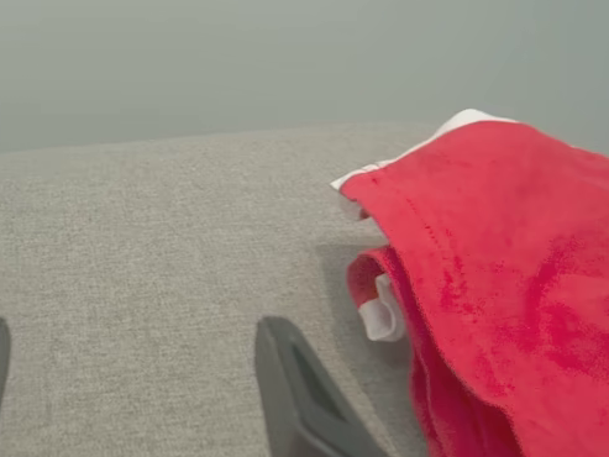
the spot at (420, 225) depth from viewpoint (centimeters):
18.7
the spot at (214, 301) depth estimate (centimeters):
22.0
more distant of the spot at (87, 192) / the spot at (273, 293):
spot at (87, 192)
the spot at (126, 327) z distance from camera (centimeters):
20.0
